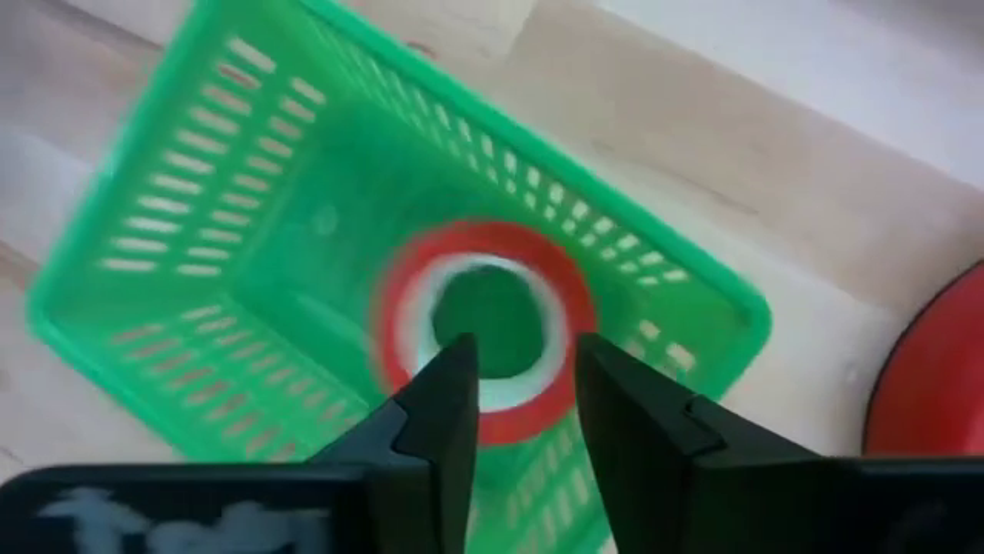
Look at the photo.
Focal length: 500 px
What is the forward (approach-axis) distance from the jaw tips to the red tape roll @ (x=500, y=239) in inches? Number only.
=> 1.7
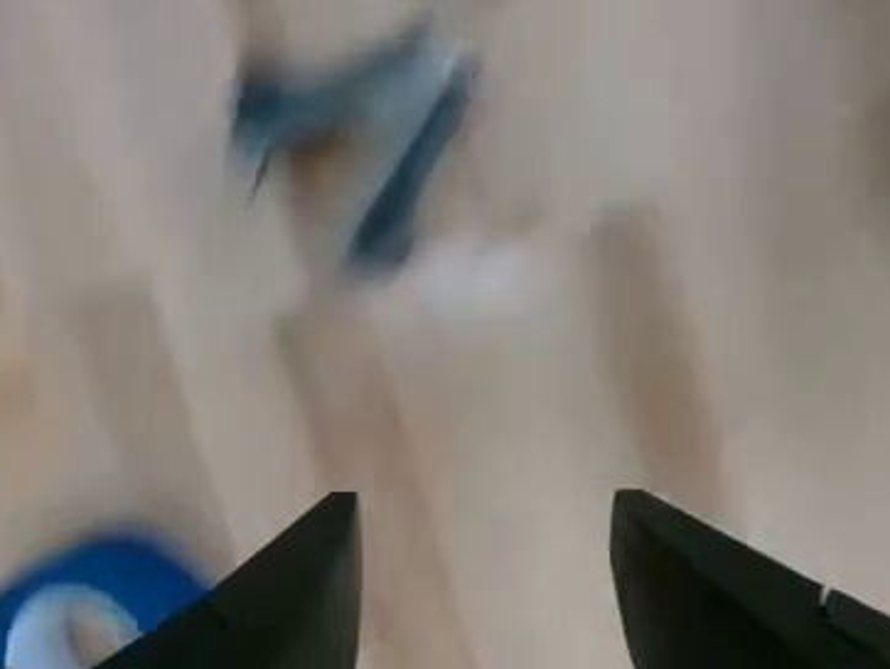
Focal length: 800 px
What is the forward (approach-axis) distance from the jaw tips to the blue tape roll @ (x=119, y=574) in inches? Number only.
=> 3.8
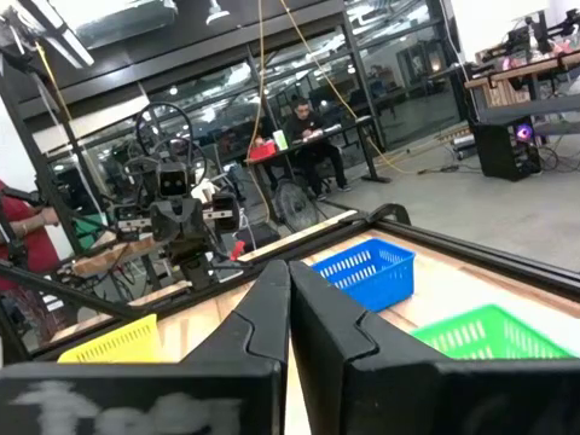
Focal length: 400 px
What is the forward (approach-axis) distance from the jaw tips to the small green box @ (x=483, y=334) in inches? Number only.
=> 7.6
